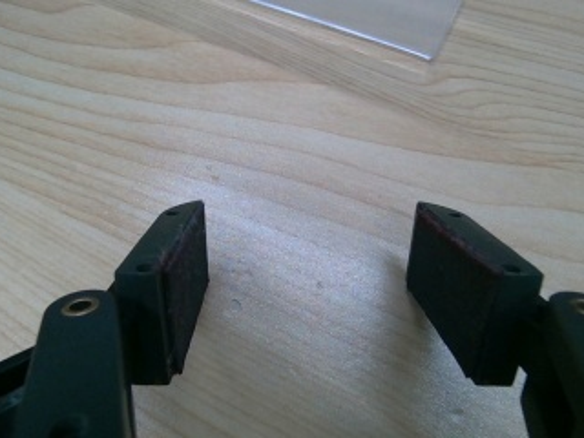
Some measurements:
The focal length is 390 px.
the spot at pixel [395, 190] camera distance: 0.12m
distance camera to the spot at pixel [437, 300]: 0.08m
depth of the spot at pixel [526, 223]: 0.12m
farther one between the spot at pixel [267, 351] and the spot at pixel [179, 97]: the spot at pixel [179, 97]
measured depth of the spot at pixel [376, 53]: 0.15m
